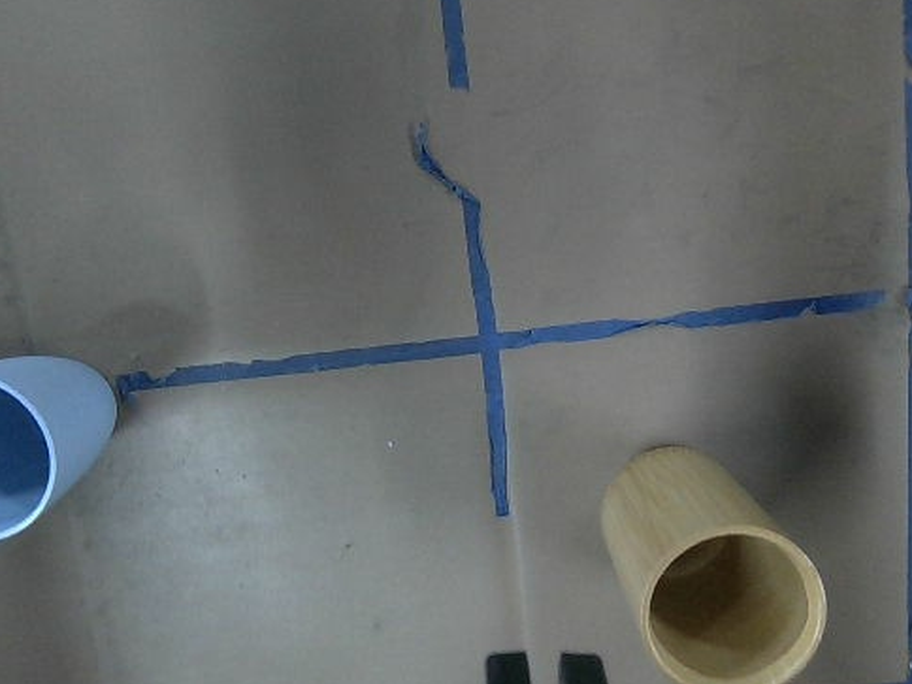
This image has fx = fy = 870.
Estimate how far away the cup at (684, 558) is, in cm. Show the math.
Physical size ≈ 13.8 cm
Edge pixels: (613, 483), (794, 675)
Size in the image = √((794 − 613)² + (675 − 483)²) = 264 px
Depth = focal length × physical size / size in the image = 870 × 13.8 / 264 = 45.5 cm
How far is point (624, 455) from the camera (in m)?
0.494
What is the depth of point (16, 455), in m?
0.460
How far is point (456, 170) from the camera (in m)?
0.460
